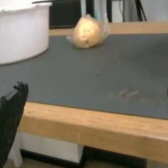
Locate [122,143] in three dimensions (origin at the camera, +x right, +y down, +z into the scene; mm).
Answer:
(45, 53, 203)

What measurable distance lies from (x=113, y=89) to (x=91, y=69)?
8.9 centimetres

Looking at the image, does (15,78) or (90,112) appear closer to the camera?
(90,112)

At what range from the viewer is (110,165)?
1208 millimetres

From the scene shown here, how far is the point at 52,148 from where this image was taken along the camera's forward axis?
124.0 cm

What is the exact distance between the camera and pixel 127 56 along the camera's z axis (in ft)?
1.291

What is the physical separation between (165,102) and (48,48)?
0.376 metres

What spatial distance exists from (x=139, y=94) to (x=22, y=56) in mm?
284

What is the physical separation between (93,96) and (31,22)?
228 millimetres

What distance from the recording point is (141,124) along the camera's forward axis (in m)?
0.203

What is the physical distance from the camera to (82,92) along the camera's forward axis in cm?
27.6

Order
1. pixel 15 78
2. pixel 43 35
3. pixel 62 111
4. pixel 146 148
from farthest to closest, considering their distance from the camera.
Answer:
pixel 43 35
pixel 15 78
pixel 62 111
pixel 146 148

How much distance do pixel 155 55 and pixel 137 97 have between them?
16.6 cm

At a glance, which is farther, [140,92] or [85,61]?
[85,61]

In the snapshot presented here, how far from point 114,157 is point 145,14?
2.134 meters

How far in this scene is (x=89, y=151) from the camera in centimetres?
128.1

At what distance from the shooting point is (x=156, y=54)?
0.388 meters

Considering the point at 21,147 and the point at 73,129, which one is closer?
the point at 73,129

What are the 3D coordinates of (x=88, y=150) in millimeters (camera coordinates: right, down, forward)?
(35, 375, 1281)

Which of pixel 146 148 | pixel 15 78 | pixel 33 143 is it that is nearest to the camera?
pixel 146 148

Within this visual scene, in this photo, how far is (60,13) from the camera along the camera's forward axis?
77.8 centimetres

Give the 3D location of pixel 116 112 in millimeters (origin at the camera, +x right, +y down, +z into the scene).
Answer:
(42, 27, 225)

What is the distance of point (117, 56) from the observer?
400 millimetres
